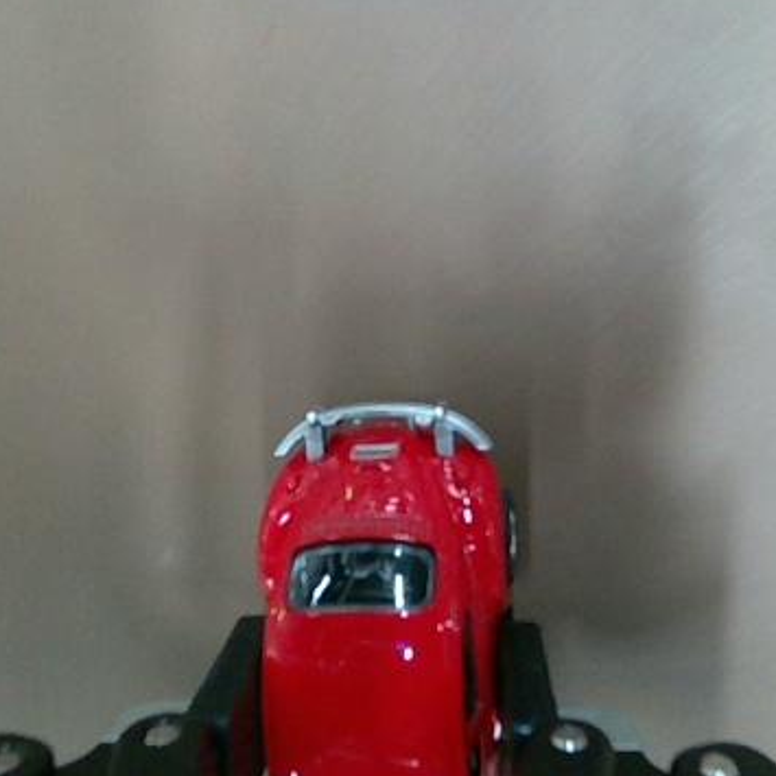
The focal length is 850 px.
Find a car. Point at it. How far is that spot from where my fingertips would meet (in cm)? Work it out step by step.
Where the fingertips would meet: at (393, 672), depth: about 16.4 cm
Car: at (388, 534), depth: about 13.0 cm
Forward = object depth - fingertip depth = 13.0 - 16.4 = -3.4 cm
Right of the fingertips: about 0.1 cm
Down from the fingertips: about -3.4 cm
Straight-line distance = sqrt(forward^2 + right^2 + down^2) = sqrt((-3.4)^2 + 0.1^2 + (-3.4)^2) = 4.8 cm
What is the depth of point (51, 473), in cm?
17.9
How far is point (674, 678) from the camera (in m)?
0.168
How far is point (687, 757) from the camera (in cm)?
11.1
